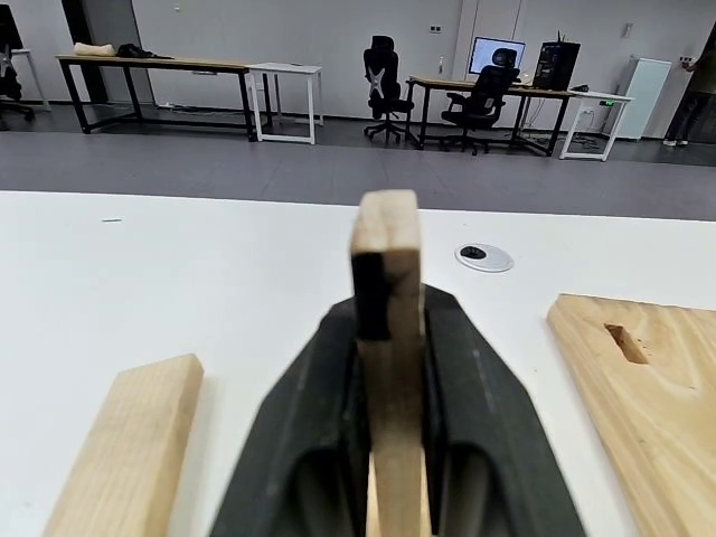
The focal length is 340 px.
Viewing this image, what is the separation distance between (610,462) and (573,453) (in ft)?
0.056

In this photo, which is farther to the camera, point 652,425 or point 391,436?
point 652,425

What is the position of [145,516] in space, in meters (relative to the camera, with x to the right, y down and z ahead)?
(-0.081, 0.080, 0.117)

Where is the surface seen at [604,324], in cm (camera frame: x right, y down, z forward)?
(14.4, 2.4, 21.6)

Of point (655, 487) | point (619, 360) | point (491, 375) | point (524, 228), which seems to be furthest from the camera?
point (524, 228)

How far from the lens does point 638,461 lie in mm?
148

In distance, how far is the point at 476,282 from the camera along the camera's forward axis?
0.985 feet

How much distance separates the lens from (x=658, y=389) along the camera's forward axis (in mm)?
177

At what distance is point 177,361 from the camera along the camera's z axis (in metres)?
0.172

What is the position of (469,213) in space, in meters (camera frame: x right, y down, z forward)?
(0.113, -0.091, 0.421)

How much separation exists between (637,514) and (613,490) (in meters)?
0.013

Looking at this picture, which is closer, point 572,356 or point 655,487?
point 655,487

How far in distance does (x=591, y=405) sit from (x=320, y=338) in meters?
0.180

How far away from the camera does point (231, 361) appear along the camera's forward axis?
7.93 inches

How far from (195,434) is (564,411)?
0.632 ft

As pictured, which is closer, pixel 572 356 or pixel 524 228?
pixel 572 356

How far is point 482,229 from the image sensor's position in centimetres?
38.8

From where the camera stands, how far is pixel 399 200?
7.5 cm

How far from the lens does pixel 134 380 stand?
0.533ft

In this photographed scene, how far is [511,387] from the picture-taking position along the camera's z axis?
6.0 cm

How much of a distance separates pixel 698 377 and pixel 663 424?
0.051m

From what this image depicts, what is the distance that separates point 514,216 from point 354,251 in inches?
16.42

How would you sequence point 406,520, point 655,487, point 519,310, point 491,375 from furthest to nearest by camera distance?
point 519,310
point 655,487
point 406,520
point 491,375
